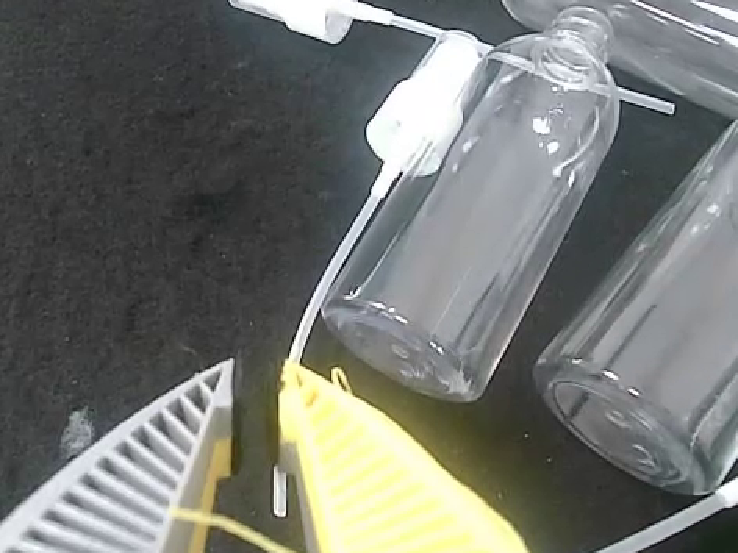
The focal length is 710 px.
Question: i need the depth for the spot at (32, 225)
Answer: Depth: 22.4 centimeters.

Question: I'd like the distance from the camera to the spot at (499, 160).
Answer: Close to 18.2 centimeters.

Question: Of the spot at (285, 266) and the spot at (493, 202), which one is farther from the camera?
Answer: Farther: the spot at (285, 266)

